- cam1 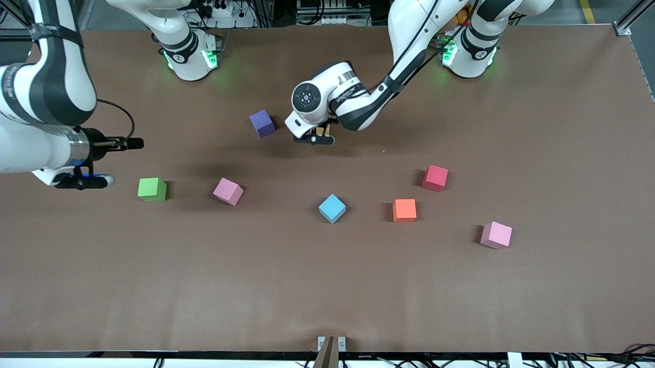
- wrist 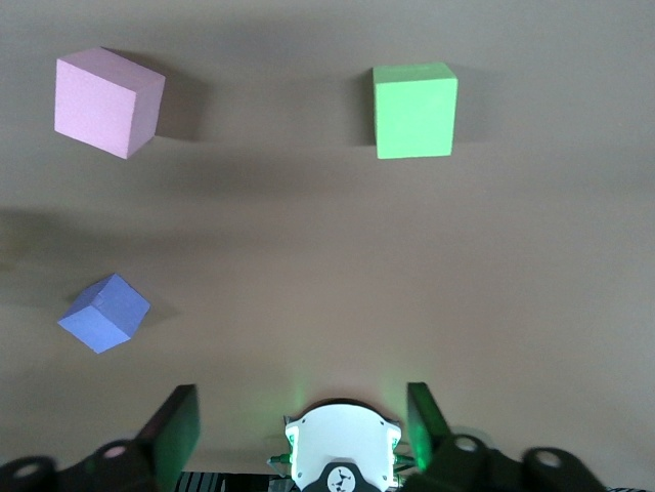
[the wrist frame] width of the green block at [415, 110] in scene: 6.2 cm
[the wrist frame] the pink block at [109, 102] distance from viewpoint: 30.7 cm
